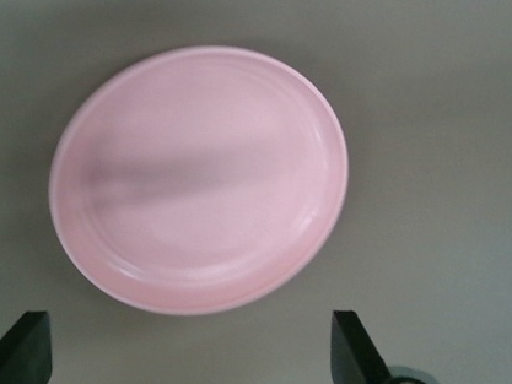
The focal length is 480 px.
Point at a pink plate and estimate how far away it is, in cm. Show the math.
Pixel: (198, 179)
Edges: (50, 180), (346, 180)
Apparent size = 346 - 50 = 296 px
Physical size: about 19.7 cm
Depth = focal length * physical size / apparent size = 480 * 19.7 / 296 = 31.9 cm
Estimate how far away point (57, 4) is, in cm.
27.1
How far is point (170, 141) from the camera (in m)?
0.32
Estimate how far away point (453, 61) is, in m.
0.35
